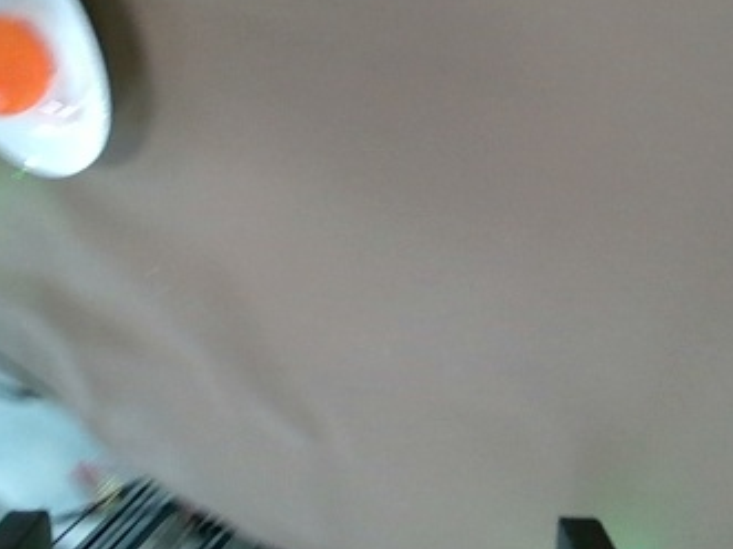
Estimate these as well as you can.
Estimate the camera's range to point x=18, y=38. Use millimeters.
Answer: 615mm
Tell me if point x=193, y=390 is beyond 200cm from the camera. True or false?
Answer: false
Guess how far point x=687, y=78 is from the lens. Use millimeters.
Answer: 389mm
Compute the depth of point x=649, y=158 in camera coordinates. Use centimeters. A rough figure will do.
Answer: 42cm
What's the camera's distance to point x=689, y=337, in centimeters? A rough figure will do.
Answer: 47cm
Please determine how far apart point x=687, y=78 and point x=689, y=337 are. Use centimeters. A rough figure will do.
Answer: 15cm
